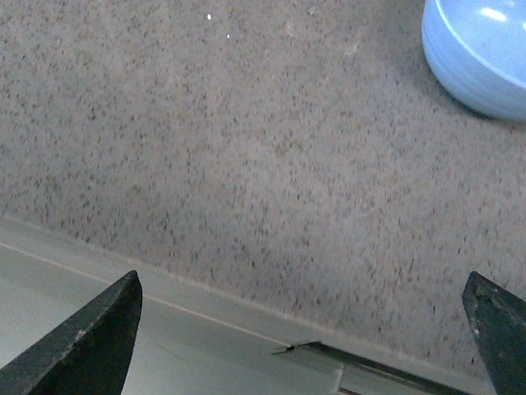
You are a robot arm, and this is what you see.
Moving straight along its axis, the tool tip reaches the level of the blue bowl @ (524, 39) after 24.1 cm.
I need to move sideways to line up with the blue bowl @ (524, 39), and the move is 19.4 cm right.
